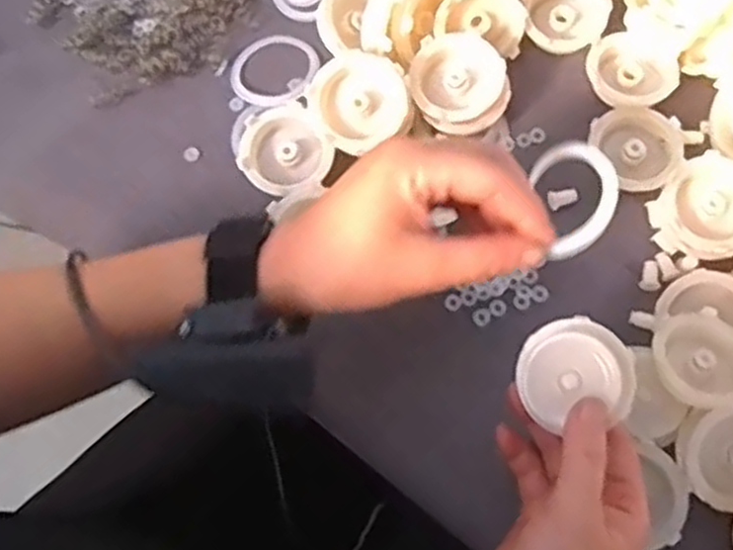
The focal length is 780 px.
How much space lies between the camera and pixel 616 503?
33.5 cm

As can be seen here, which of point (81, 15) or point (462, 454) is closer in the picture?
point (462, 454)

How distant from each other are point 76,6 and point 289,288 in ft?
1.03

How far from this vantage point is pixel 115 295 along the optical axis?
1.158 ft

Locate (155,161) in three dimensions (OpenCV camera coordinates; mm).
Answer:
(-130, -70, 497)

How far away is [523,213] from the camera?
328 mm

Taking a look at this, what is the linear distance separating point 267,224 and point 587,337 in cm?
15.6

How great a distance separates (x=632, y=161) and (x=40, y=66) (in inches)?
15.08

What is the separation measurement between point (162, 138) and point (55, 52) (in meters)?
0.10

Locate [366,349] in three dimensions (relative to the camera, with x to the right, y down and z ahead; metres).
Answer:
(0.000, 0.041, 0.440)

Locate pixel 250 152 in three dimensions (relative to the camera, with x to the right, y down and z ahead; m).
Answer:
(-0.068, -0.072, 0.467)

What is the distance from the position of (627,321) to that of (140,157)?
31.0cm

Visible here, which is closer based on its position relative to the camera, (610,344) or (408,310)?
(610,344)

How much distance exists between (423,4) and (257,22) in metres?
0.12

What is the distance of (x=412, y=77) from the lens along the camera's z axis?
0.45m

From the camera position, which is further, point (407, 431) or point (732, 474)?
point (407, 431)

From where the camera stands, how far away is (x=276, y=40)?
0.51 metres

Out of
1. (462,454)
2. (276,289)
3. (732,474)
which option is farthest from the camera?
(462,454)

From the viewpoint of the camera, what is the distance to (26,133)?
20.20 inches

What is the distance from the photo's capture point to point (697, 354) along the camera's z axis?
1.289 ft

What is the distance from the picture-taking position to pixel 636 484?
343 mm

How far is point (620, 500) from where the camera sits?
336 millimetres

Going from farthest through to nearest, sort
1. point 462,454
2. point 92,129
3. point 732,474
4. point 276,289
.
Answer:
point 92,129, point 462,454, point 732,474, point 276,289
